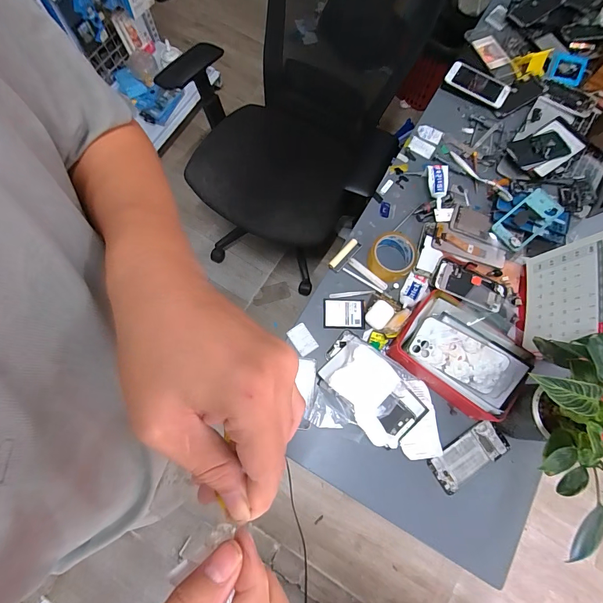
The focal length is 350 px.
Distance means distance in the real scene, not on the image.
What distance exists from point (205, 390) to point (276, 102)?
1366mm

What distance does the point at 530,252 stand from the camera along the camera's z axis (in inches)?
30.11

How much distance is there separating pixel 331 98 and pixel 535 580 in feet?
6.142

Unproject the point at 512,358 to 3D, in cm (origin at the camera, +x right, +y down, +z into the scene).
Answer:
(36.8, 9.9, 61.2)

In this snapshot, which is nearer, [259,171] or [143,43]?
[259,171]

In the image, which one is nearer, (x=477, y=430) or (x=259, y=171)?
(x=477, y=430)

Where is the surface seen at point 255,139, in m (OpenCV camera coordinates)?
(-0.158, -0.561, 1.217)

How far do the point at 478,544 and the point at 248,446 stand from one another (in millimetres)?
660

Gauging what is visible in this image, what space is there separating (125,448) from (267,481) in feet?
0.491

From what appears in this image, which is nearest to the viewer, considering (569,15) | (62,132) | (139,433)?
(139,433)

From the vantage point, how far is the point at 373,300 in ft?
2.401

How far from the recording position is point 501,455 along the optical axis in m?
0.661

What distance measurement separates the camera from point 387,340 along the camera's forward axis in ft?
2.294

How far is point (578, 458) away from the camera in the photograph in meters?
0.465

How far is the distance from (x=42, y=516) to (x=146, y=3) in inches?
70.59

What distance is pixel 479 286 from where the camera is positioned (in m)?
0.714

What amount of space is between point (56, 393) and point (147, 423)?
0.087 metres

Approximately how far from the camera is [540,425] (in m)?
0.557

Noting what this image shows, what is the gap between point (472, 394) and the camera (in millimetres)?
616

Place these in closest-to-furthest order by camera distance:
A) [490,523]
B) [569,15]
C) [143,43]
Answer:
1. [490,523]
2. [569,15]
3. [143,43]

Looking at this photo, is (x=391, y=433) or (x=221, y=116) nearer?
(x=391, y=433)

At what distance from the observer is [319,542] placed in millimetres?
1238

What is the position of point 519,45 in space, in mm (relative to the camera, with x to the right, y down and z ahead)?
(568, -668, 916)
